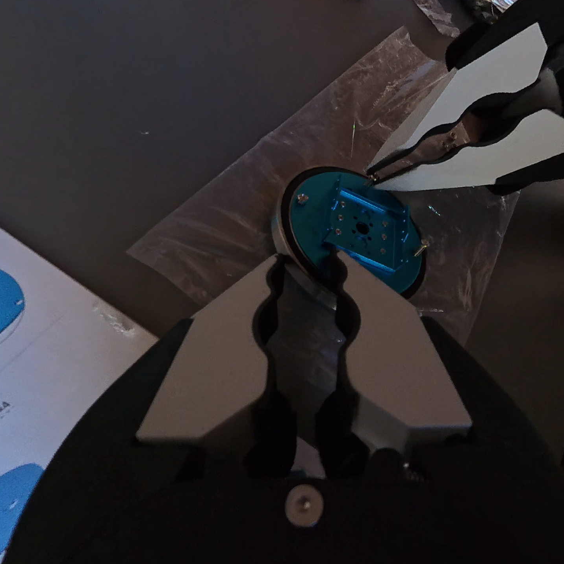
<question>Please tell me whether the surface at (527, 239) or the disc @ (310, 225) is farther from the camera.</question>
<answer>The surface at (527, 239).</answer>
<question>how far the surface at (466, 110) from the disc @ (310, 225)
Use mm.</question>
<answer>103 mm.</answer>
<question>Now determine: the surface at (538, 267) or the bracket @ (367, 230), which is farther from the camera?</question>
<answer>The surface at (538, 267).</answer>
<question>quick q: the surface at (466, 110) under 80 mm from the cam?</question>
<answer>No.</answer>
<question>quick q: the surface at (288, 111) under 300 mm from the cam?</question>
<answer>Yes.</answer>
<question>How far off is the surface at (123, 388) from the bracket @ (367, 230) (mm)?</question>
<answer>136 mm.</answer>
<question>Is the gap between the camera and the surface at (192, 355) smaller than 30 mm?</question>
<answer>No.</answer>
